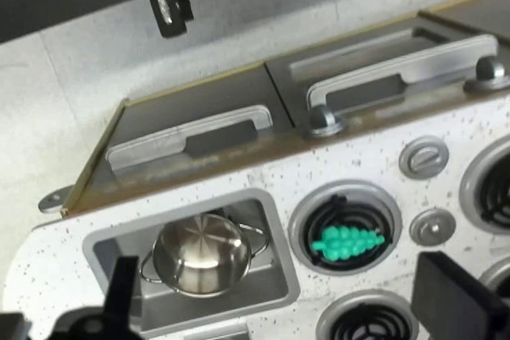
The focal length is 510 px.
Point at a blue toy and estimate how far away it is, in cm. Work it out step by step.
Location: (348, 243)
Endpoints: (310, 247), (383, 237)
Size in pixels = √((383 - 310)² + (247 - 237)²) = 74 px
True size ≈ 8.7 cm
Distance from the camera = focal length × true size / size in pixels = 510 × 8.7 / 74 = 60.0 cm
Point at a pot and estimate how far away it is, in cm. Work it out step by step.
Location: (202, 255)
Endpoints: (156, 239), (248, 270)
Size in pixels = √((248 - 156)² + (270 - 239)²) = 97 px
True size ≈ 13.1 cm
Distance from the camera = focal length × true size / size in pixels = 510 × 13.1 / 97 = 68.9 cm
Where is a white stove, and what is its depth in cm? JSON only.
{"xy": [295, 338], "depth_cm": 72.8}
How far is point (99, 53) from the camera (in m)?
1.131
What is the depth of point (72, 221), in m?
0.658
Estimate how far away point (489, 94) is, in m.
0.553
